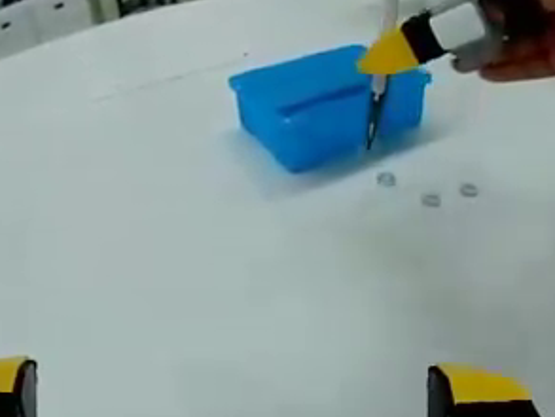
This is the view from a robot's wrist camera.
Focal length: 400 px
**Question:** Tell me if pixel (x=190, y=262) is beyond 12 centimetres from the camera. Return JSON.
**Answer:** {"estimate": true}

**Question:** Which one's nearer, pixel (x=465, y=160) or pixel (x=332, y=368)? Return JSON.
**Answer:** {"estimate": "pixel (x=332, y=368)"}

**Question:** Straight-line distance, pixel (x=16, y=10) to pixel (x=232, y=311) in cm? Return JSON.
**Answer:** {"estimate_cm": 270.7}

